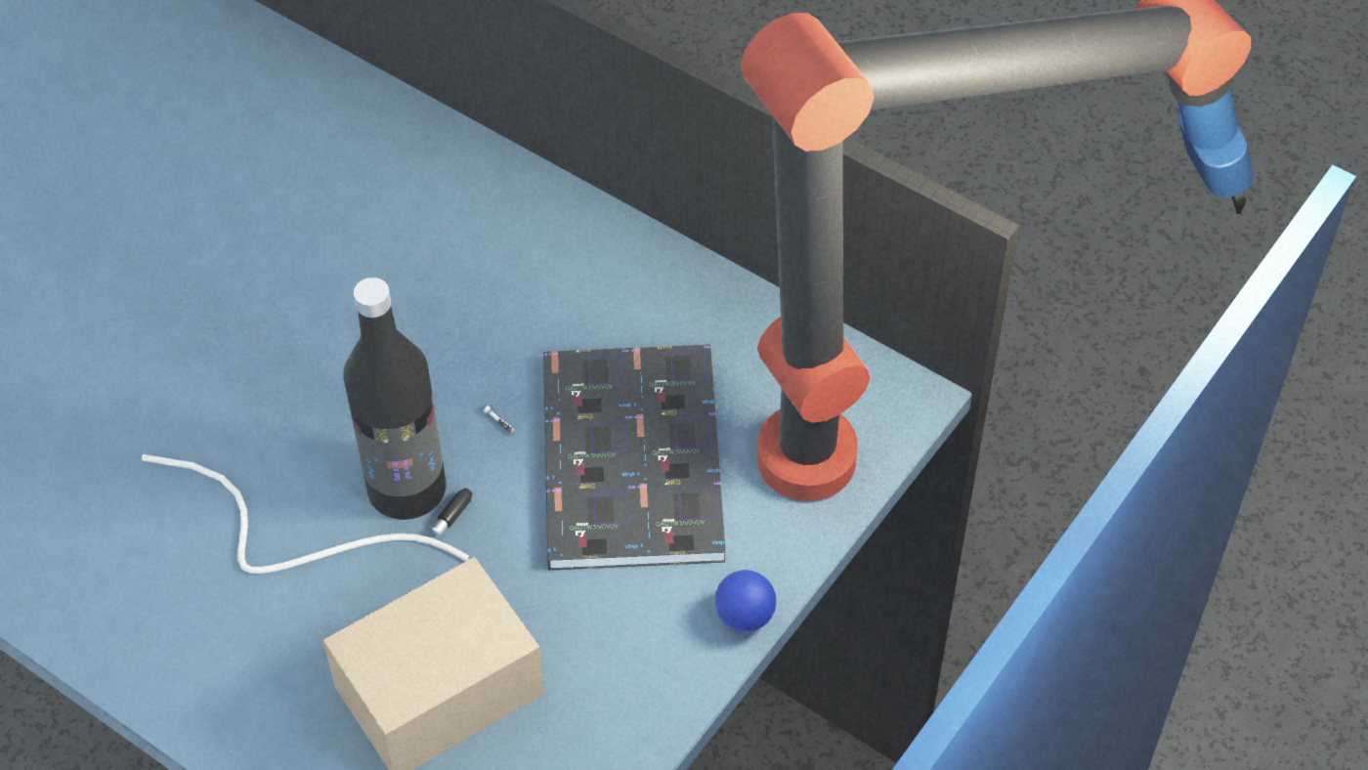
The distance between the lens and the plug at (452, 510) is 2.18 m.
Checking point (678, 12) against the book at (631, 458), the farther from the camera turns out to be point (678, 12).
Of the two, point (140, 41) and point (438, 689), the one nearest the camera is point (438, 689).
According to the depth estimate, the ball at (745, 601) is 2.08 m from the camera.
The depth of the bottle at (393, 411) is 2.05 m.
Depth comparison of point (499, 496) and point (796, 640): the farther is point (796, 640).
